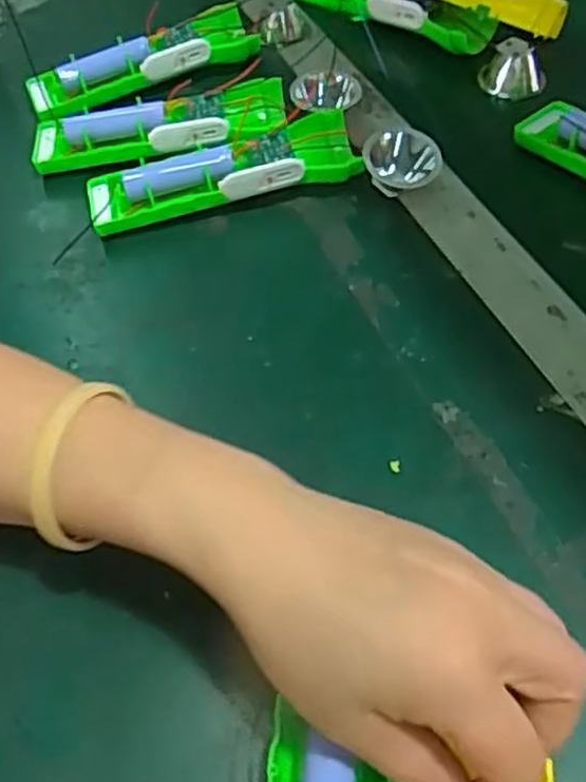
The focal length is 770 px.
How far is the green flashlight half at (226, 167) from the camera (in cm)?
46.8
